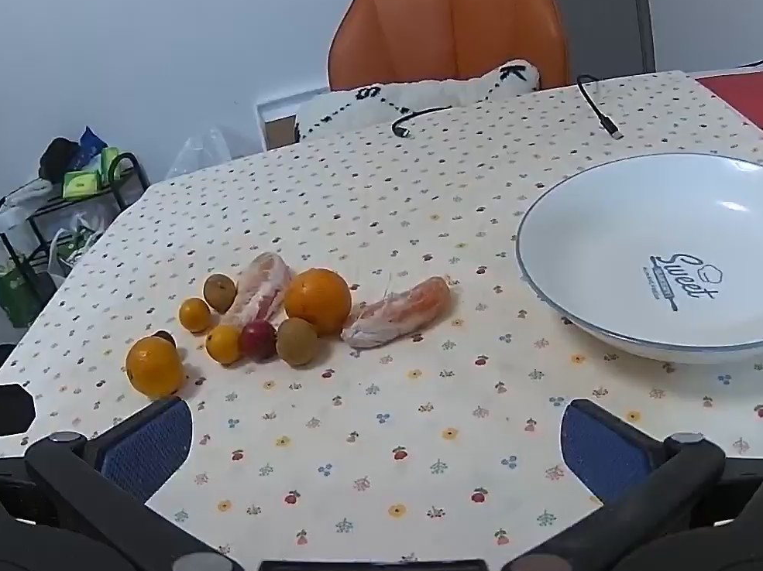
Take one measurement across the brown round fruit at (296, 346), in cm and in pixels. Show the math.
Real span ≈ 2.9 cm
Edge pixels: (290, 365), (305, 320)
Span in the image = √((305 − 290)² + (365 − 320)²) = 47 px
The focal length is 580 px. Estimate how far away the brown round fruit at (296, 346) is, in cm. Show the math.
Depth = focal length × real span / span in the image = 580 × 2.9 / 47 = 35.8 cm
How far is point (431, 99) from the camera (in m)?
1.008
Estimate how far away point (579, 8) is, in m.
1.704
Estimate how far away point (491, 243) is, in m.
0.413
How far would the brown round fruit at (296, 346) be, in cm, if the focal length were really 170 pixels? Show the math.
Depth = focal length × real span / span in the image = 170 × 2.9 / 47 = 10.5 cm
